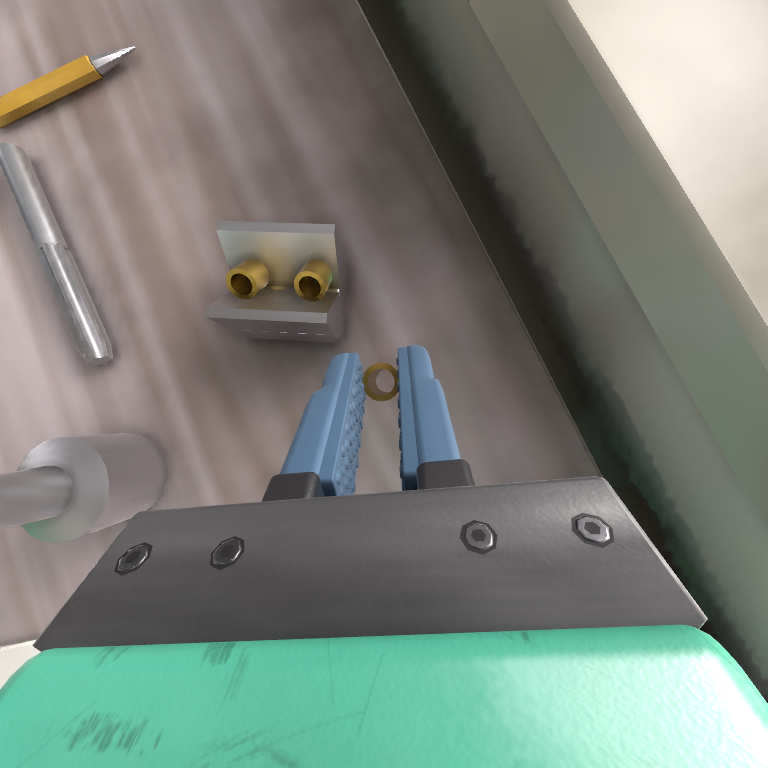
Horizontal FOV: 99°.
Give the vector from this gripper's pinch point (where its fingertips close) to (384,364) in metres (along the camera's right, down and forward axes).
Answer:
(0.001, -0.002, -0.004)

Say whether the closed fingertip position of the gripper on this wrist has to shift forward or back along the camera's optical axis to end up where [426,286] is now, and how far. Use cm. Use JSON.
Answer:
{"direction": "forward", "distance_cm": 7.5}

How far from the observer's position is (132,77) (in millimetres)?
224

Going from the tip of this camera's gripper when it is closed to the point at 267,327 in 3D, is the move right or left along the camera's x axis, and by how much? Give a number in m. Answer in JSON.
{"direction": "left", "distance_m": 0.060}

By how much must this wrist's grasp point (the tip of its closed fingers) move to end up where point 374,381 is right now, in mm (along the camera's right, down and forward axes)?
(-3, 4, 14)

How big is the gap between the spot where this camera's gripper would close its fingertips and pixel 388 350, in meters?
0.074

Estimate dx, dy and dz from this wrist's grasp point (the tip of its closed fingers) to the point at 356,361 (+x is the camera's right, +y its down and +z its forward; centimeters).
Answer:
(-0.8, -0.3, -1.0)

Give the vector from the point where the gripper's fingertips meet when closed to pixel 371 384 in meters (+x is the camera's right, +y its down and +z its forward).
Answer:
(-0.004, 0.005, 0.005)

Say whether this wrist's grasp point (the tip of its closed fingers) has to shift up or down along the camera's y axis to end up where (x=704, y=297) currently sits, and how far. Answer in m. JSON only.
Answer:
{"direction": "up", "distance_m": 0.020}

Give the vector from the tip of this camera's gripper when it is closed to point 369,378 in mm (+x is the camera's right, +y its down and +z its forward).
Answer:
(-4, 3, -1)

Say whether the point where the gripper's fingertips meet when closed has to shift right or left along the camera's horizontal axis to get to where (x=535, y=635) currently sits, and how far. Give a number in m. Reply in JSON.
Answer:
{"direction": "right", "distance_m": 0.017}

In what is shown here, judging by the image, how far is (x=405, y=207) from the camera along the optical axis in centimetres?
20.2

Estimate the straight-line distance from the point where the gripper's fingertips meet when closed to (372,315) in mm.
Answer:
84

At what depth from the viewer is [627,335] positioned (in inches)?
6.36

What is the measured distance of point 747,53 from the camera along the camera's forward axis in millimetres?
93

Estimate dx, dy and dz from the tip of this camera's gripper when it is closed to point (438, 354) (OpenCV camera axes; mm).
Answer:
(33, -13, 71)

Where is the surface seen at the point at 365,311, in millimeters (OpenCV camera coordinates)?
(-11, -44, 197)

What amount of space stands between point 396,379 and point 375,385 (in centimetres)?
2.1

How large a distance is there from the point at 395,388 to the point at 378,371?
17 millimetres
